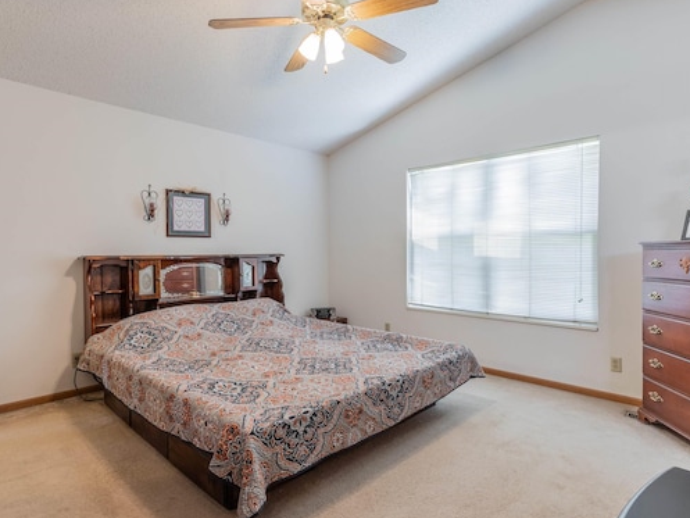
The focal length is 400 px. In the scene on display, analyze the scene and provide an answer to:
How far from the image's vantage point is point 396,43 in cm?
338

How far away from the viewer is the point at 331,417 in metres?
1.98

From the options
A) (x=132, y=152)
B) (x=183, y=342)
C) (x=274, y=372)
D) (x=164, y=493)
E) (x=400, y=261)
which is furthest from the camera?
(x=400, y=261)

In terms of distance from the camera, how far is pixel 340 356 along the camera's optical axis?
2.83 metres

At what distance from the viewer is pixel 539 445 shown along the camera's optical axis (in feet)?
8.37

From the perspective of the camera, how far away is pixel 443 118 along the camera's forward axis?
4.29m

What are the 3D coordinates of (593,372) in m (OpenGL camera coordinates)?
(2.08, -0.96, -3.39)

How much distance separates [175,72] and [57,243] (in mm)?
1705

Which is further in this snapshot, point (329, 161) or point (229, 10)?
point (329, 161)

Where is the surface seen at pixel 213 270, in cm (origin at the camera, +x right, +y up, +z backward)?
(-137, -12, -406)

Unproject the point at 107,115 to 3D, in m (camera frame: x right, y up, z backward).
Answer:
(-2.10, 1.26, -3.45)

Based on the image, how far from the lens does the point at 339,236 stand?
5.36 metres

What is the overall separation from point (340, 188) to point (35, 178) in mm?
3292

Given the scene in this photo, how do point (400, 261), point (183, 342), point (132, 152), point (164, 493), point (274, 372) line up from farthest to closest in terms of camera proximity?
point (400, 261)
point (132, 152)
point (183, 342)
point (274, 372)
point (164, 493)

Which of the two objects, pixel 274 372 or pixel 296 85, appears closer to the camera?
pixel 274 372

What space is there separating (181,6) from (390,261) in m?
3.23

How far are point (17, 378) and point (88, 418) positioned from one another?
72cm

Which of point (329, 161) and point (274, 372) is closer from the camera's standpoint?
point (274, 372)

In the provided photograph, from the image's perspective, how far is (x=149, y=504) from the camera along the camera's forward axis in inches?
74.1

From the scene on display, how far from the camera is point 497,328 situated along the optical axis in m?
3.97

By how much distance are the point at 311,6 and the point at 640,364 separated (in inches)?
136

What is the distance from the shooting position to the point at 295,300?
5051 mm

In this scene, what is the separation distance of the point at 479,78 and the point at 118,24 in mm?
3175
